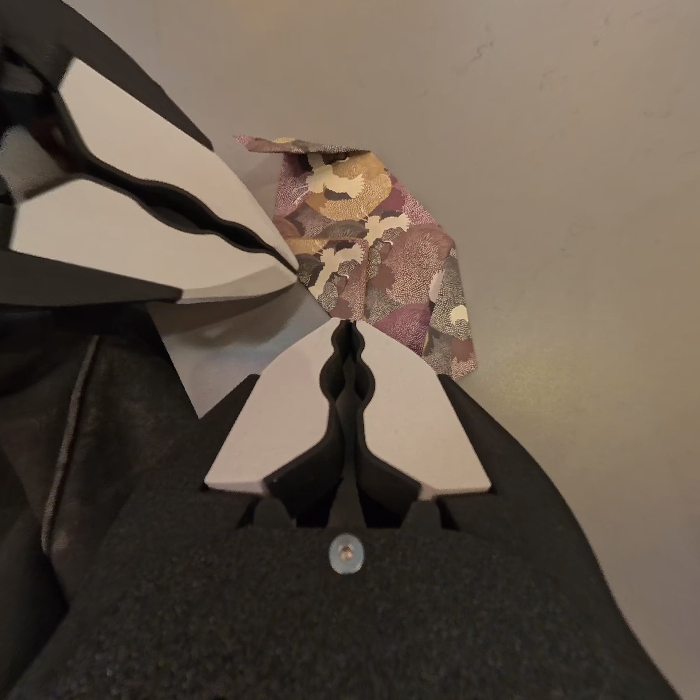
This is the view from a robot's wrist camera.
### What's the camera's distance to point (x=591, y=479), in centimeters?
12.6 centimeters

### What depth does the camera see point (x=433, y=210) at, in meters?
0.148 meters

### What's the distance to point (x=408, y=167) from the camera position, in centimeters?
15.2 centimeters

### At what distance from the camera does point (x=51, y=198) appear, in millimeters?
82 millimeters

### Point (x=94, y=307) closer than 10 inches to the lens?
yes

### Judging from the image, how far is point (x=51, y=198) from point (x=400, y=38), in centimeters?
18.6 centimeters

